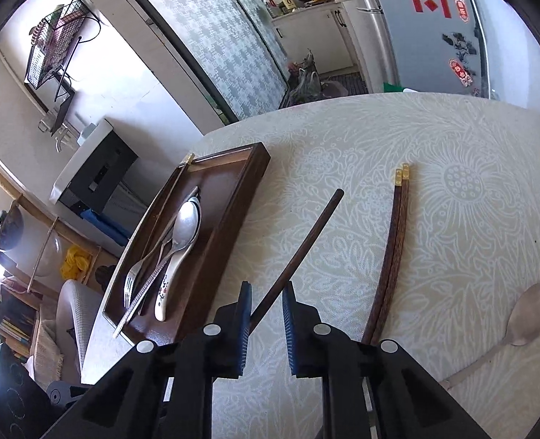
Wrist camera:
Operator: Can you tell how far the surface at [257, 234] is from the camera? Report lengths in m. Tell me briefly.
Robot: Roughly 0.226 metres.
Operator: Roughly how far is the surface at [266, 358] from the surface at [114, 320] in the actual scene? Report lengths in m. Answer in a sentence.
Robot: They're about 0.224 metres apart.
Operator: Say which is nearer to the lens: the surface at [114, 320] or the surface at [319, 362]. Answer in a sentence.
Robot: The surface at [319, 362] is closer.
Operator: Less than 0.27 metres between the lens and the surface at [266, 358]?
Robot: yes
